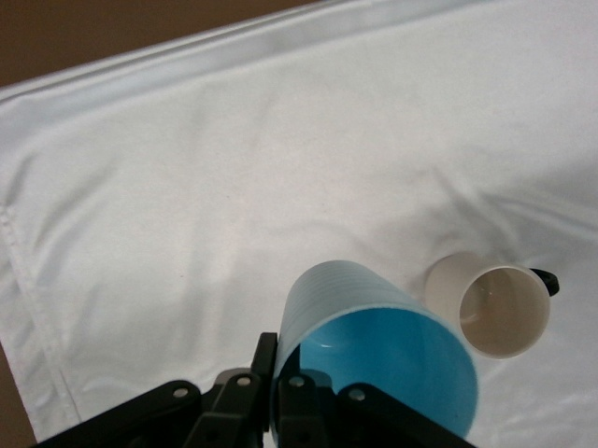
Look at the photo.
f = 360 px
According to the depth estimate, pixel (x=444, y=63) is 400 millimetres from the camera.
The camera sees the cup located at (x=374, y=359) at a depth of 196 millimetres.
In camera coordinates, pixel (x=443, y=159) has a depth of 409 millimetres.
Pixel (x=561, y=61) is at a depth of 407 millimetres.
